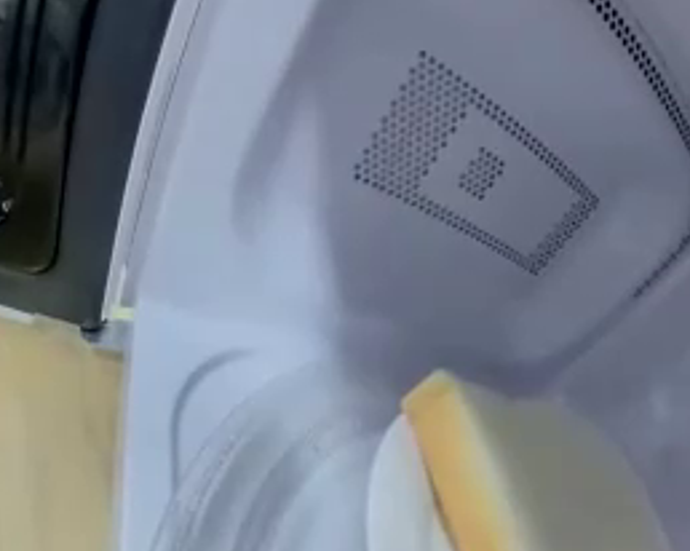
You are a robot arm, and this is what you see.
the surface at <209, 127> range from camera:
121 mm
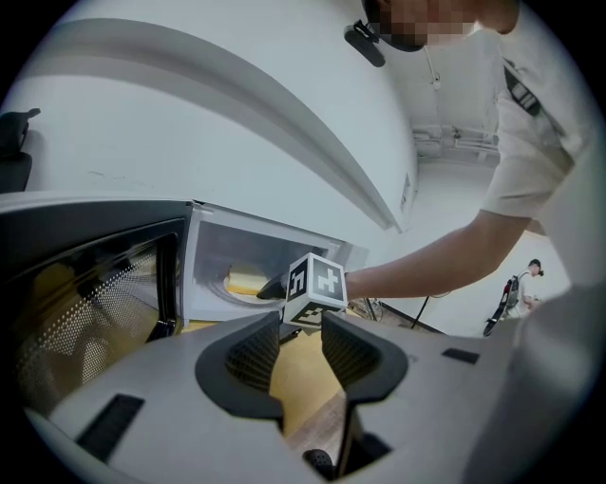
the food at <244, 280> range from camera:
353 mm
